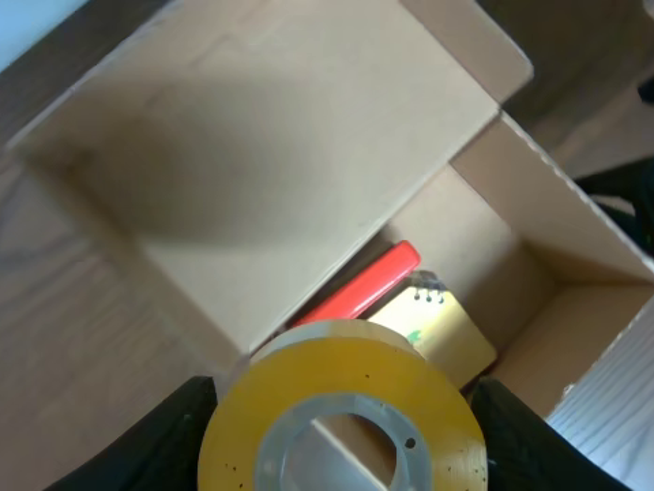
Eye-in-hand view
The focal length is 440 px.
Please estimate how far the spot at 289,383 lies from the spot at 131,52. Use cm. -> Best guess: 18.4 cm.
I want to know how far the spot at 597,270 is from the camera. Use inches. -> Estimated at 11.0 in.
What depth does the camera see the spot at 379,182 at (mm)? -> Roughly 234 mm from the viewpoint.
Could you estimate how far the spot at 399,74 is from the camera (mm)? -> 240 mm or so.
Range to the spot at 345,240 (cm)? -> Approximately 23.0 cm.
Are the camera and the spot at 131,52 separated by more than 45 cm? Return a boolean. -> False
